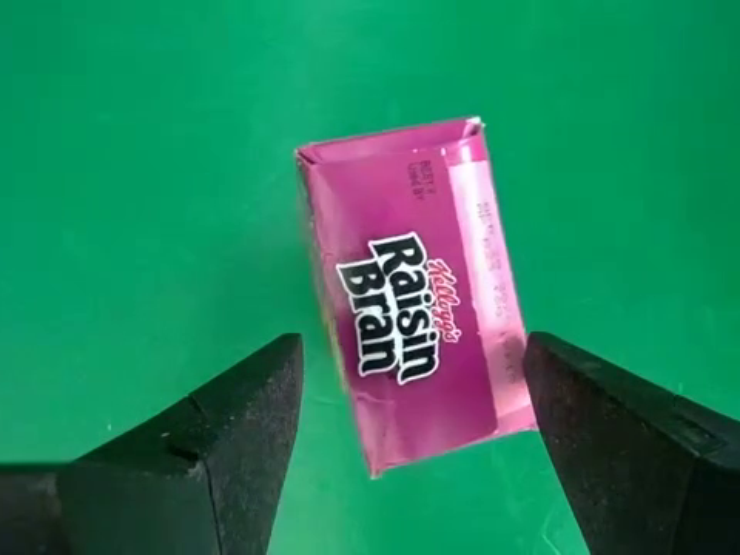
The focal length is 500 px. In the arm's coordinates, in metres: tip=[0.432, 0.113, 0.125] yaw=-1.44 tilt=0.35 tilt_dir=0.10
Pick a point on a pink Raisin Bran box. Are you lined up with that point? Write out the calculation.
Pink Raisin Bran box: at (413, 293)
Going straight down, the gripper lands at: (427, 357)
Error right in the image: about -0.003 m
Error up in the image: about 0.015 m
Image right, in the arm's axes = (cos(yaw), sin(yaw)) = (cos(-1.44), sin(-1.44)) = (0.130, -0.991)
Image up, in the arm's axes = (-sin(yaw), cos(yaw)) = (0.991, 0.130)
Move = error right * image right + error up * image up = -0.003 * (0.130, -0.991) + 0.015 * (0.991, 0.130) = (0.014, 0.005) m
Target = tip + move = (0.432, 0.113) + (0.014, 0.005) = (0.446, 0.118) m
Length of the move = sqrt(0.014^2 + 0.005^2) = 0.015 m
Lined up (within 0.02 m)? 0.015 < 0.02, so yes
